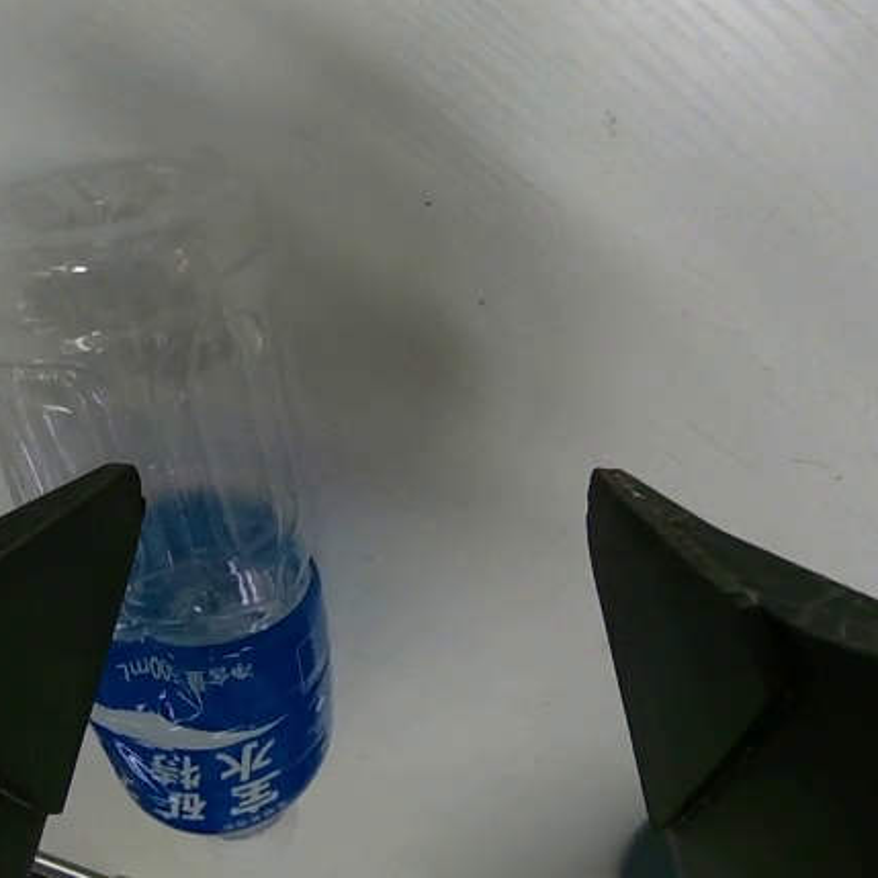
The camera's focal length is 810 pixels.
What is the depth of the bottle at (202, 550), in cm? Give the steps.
Real size ~ 16.4 cm
Endpoints: (64, 173), (294, 799)
Size in pixels = sqrt((294 - 64)**2 + (799 - 173)**2) = 667 px
Depth = focal length * real size / size in pixels = 810 * 16.4 / 667 = 19.9 cm
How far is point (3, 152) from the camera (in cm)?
17.8
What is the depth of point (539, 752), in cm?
28.0
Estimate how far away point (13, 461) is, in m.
0.222
